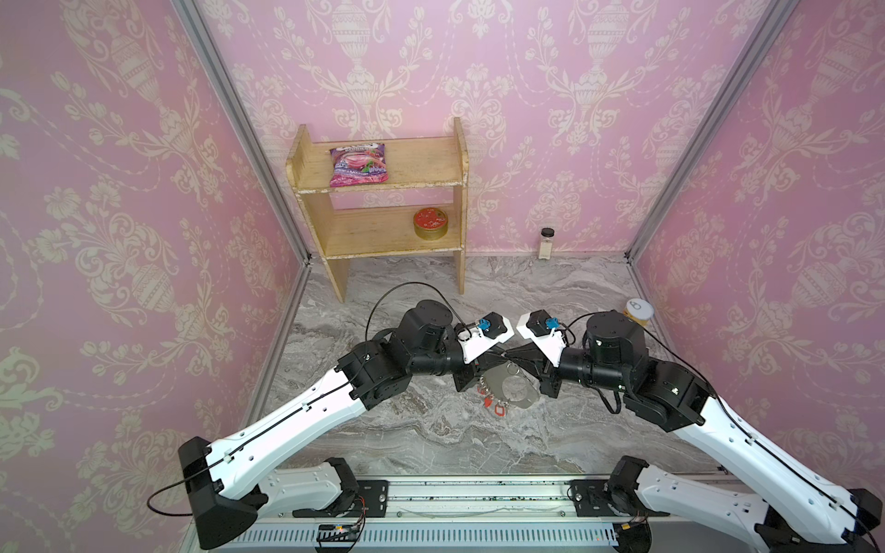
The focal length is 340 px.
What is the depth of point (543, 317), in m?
0.52
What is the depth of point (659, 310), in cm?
111.7
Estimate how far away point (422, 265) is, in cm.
121.1
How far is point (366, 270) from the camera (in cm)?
119.1
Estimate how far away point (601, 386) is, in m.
0.52
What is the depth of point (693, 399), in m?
0.45
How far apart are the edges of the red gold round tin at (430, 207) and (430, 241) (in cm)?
10.5
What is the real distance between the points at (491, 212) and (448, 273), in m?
0.25
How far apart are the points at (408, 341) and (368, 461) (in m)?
0.48
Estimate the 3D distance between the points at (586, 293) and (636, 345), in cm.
70.7
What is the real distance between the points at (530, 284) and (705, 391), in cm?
71.8
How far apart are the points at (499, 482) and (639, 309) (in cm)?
62.9
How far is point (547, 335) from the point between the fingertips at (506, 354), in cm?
12.9
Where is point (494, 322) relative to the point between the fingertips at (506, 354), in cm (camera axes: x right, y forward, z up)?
-3.6, -11.5, 7.0
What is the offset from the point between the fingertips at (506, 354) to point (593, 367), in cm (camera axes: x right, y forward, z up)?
11.5, -11.1, 0.1
